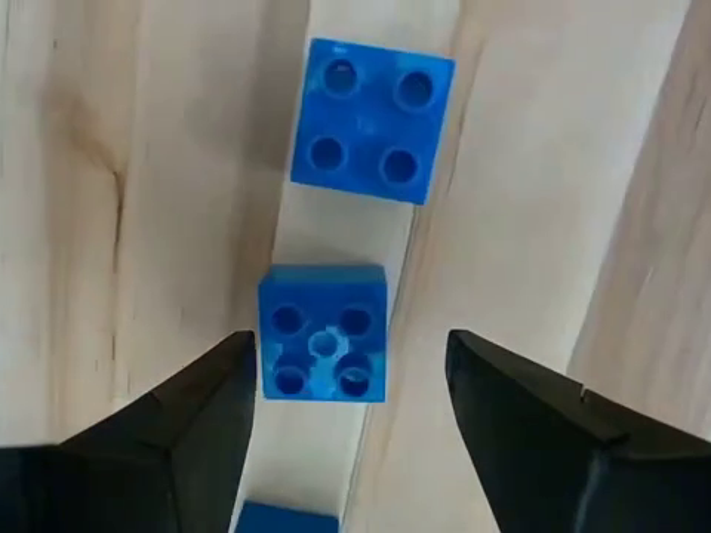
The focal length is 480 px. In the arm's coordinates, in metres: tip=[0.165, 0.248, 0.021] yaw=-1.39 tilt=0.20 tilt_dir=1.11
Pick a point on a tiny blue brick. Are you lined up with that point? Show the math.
Tiny blue brick: at (325, 333)
Where the gripper would land: (361, 338)
Gap right in the picture ≈ -0.009 m
Gap up in the picture ≈ 0.001 m
Picture right, in the arm's axes = (cos(yaw), sin(yaw)) = (cos(-1.39), sin(-1.39)) = (0.180, -0.984)
Picture up, in the arm's axes = (-sin(yaw), cos(yaw)) = (0.984, 0.180)
Move = gap right × picture right + gap up × picture up = -0.009 × (0.180, -0.984) + 0.001 × (0.984, 0.180) = (-0.001, 0.009) m
Target = tip + move = (0.165, 0.248) + (-0.001, 0.009) = (0.164, 0.257) m
Length of the move = √((-0.001)² + 0.009²) = 0.009 m
Lined up (within 0.02 m)? 0.009 < 0.02, so yes
